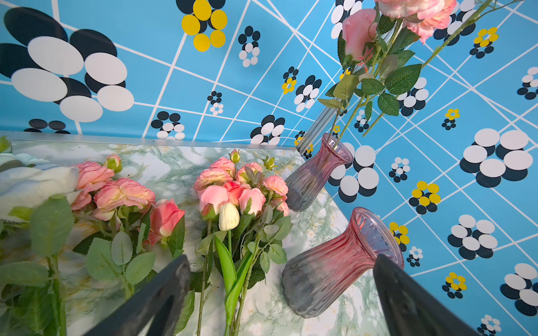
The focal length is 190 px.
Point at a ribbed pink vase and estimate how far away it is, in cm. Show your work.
Location: (320, 273)
Endpoints: (283, 291), (389, 232)
Span in the image = √((389 - 283)² + (291 - 232)²) = 121 px
Physical span ≈ 22.4 cm
Distance = focal length × physical span / span in the image = 190 × 22.4 / 121 = 35.2 cm
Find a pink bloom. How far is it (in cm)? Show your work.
Location: (255, 195)
Endpoints: (239, 204), (265, 199)
Span in the image = √((265 - 239)² + (204 - 199)²) = 26 px
Physical span ≈ 5.6 cm
Distance = focal length × physical span / span in the image = 190 × 5.6 / 26 = 40.9 cm
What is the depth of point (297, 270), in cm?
35.8
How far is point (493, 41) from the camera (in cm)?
50.8
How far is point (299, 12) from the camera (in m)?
0.459
